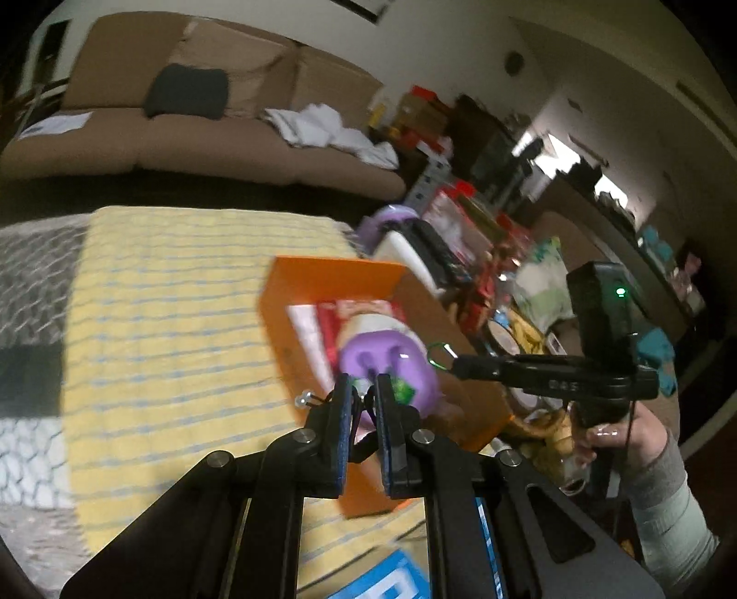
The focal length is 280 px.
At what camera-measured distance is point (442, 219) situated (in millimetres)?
577

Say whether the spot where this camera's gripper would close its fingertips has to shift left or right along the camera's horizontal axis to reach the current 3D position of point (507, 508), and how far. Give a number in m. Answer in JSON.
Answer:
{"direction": "right", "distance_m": 0.037}

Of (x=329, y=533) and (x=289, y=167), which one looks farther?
(x=289, y=167)

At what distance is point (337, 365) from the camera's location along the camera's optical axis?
346 millimetres

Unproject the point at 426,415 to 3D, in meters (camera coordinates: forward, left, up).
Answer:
(0.351, -0.085, -0.146)

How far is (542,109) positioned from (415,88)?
2.266 m

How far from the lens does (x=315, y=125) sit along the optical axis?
107.4 centimetres

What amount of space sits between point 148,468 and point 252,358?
0.177 m

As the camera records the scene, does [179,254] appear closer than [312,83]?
Yes

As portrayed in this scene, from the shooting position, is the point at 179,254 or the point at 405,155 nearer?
the point at 179,254

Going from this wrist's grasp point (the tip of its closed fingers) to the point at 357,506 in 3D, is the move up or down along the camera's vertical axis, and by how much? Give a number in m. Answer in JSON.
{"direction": "down", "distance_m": 0.148}

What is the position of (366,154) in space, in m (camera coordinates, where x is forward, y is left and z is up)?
(1.214, -0.021, 0.721)

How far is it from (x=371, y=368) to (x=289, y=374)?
0.108 meters

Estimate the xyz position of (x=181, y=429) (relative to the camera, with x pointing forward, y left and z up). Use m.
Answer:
(0.213, 0.173, -0.118)

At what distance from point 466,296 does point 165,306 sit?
1.592ft

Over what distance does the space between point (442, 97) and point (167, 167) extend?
214.5 centimetres

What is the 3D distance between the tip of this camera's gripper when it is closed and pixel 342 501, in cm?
18.5

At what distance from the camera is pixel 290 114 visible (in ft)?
3.517

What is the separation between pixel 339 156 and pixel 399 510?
124.2 cm

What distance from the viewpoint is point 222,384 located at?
26.8cm

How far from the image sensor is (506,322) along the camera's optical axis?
1.701 feet

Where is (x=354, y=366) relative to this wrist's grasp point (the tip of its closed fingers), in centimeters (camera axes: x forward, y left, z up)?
(21.2, 0.9, -3.9)

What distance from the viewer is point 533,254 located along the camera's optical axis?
1.252 m

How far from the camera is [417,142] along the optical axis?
5.627ft

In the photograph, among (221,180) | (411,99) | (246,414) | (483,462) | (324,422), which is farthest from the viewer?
(411,99)

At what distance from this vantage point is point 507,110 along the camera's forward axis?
222.9cm

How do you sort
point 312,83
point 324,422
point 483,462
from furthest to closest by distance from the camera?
point 312,83 > point 324,422 > point 483,462
